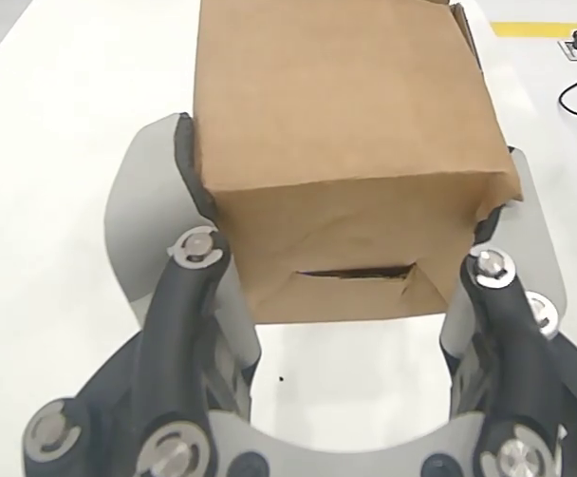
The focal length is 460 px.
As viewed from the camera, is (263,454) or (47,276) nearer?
(263,454)

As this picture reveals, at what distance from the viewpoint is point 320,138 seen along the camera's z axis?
105mm

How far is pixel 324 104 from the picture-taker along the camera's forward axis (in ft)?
0.359

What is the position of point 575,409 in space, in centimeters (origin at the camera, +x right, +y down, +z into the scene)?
(4.9, 2.9, 7.6)

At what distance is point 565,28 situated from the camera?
4.840 feet

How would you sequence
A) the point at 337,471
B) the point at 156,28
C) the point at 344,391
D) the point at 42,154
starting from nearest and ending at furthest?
the point at 337,471 → the point at 344,391 → the point at 42,154 → the point at 156,28

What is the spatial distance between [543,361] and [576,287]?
0.325m

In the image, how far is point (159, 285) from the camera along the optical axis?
85 mm

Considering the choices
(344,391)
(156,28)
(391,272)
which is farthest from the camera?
(156,28)

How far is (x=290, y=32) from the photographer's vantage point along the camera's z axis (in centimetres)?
12.4

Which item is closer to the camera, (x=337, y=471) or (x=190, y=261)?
(x=337, y=471)

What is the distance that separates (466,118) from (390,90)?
21 millimetres

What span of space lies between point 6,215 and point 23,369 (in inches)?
5.26

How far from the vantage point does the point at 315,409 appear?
0.301 meters

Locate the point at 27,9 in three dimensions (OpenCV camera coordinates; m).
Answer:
(-0.325, -0.281, 0.555)

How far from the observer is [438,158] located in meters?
0.102

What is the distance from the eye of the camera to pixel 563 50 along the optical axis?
1.406 meters

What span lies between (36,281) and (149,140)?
295mm

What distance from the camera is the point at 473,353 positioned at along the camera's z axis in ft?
0.279

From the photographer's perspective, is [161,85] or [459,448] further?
[161,85]

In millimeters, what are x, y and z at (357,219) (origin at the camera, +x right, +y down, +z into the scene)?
(17, -4, 110)

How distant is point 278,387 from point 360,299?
0.188 meters
